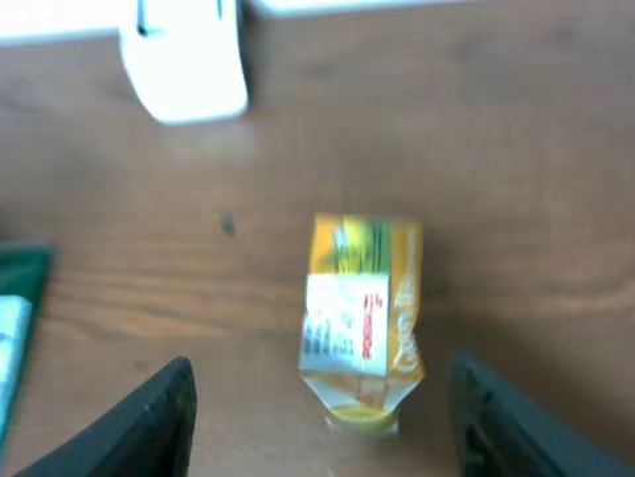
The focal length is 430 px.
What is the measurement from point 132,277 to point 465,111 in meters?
0.286

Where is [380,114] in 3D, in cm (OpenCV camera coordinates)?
(5.2, -10.3, 35.7)

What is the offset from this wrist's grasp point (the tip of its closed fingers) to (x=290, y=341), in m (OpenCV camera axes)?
(-0.016, 0.028, 0.169)

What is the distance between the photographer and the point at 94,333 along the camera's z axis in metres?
0.276

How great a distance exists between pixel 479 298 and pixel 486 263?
2.6 centimetres

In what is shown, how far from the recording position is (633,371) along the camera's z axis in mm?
239

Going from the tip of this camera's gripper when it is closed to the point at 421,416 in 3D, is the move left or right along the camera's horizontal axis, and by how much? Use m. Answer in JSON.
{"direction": "right", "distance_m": 0.058}

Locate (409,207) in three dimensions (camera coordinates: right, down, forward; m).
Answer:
(0.065, -0.022, 0.307)

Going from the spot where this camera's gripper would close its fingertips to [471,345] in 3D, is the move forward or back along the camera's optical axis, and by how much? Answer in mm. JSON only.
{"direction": "forward", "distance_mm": 159}

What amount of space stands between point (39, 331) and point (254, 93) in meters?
0.252

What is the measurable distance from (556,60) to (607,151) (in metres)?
0.107

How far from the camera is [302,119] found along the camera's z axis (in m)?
0.361

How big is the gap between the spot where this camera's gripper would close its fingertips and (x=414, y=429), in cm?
16.3

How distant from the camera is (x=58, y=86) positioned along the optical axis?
41.3cm

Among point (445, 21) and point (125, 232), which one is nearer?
point (125, 232)

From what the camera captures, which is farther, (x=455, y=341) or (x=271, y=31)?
(x=271, y=31)

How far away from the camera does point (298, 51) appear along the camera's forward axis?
0.409 meters

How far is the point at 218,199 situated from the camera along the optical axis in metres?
0.325

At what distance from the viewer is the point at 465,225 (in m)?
0.295

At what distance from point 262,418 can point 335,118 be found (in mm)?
237

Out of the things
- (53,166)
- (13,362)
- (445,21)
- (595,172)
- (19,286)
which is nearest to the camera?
(13,362)

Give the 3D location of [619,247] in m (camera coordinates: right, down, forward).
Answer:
(0.196, 0.006, 0.278)

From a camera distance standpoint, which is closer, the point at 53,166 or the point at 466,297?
the point at 466,297

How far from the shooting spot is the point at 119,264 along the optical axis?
0.989 feet

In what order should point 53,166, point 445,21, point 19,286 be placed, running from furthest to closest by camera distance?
point 445,21 > point 53,166 > point 19,286

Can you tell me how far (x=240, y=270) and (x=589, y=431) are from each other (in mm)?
221

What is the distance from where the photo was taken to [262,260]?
0.294 metres
